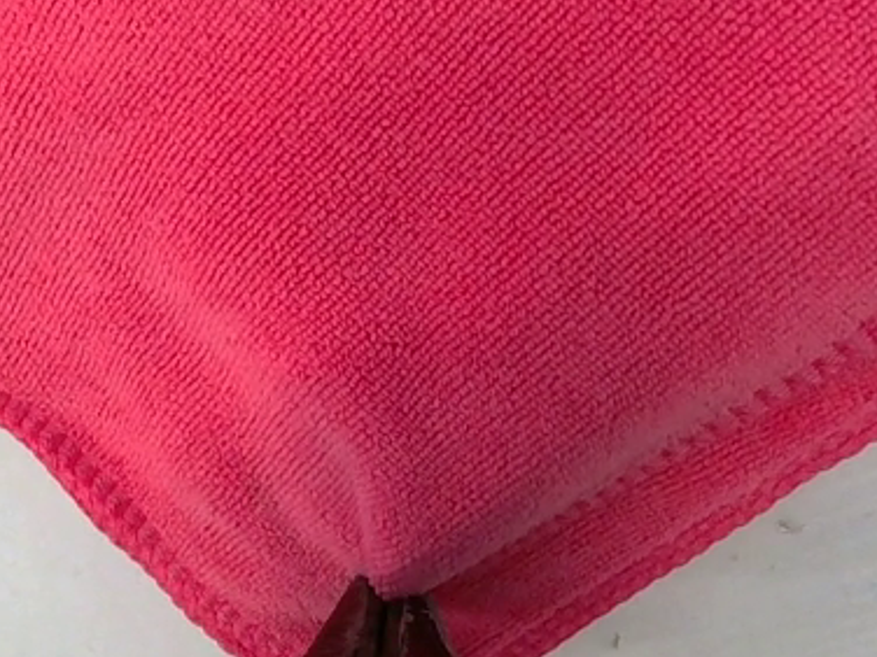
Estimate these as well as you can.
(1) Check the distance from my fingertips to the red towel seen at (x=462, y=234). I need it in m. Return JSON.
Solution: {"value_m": 0.062}
